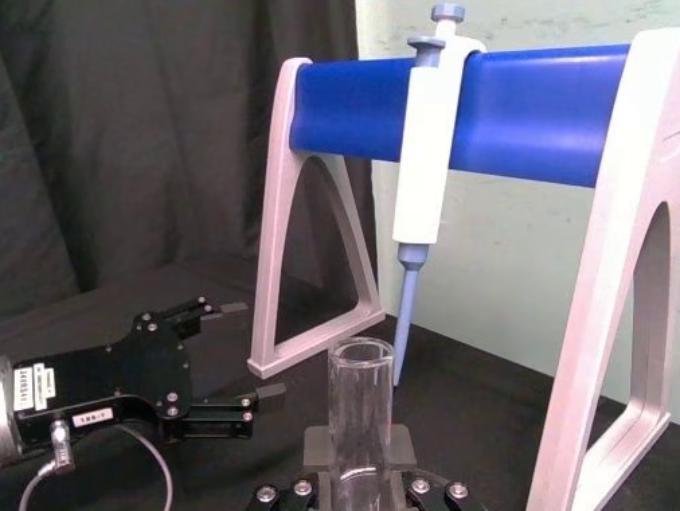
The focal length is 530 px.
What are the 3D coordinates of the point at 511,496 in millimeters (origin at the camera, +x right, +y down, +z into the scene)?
(119, 168, 364)

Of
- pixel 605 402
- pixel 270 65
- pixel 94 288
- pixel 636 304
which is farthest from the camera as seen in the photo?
pixel 270 65

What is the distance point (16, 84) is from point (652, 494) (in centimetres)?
70.8

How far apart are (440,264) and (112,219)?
51.5cm

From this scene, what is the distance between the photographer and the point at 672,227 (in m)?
0.294

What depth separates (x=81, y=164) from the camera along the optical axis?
0.661m

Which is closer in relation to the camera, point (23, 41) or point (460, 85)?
point (460, 85)

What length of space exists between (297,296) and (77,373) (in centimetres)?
37.3

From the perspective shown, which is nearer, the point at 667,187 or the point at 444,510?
the point at 444,510

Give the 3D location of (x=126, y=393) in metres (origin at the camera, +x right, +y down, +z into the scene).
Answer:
(-0.122, 0.079, 0.294)

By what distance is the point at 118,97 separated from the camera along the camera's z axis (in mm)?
666

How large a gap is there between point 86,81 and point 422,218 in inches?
20.25

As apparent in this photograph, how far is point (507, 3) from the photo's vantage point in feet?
2.225

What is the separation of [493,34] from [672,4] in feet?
0.656

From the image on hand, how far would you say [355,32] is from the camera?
81.5 centimetres

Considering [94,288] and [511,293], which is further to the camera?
[511,293]

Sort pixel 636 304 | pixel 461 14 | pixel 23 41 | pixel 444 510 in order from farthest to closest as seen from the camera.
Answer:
pixel 23 41 → pixel 636 304 → pixel 461 14 → pixel 444 510

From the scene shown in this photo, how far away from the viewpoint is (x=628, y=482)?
360 millimetres

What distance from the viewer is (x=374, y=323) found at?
1.944ft

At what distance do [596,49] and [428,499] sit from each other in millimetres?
238

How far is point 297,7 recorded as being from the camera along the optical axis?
0.760 m

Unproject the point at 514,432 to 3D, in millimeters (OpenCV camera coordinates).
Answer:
(137, 140, 418)

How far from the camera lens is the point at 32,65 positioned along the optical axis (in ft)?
1.949
